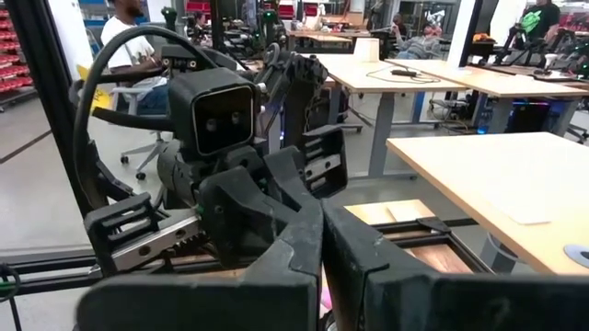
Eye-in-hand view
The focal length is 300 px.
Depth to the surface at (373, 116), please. approx. 3.45 meters
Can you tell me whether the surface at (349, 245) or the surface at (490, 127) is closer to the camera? the surface at (349, 245)
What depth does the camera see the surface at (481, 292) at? approx. 0.03 meters
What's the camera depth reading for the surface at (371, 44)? approx. 2.58 meters
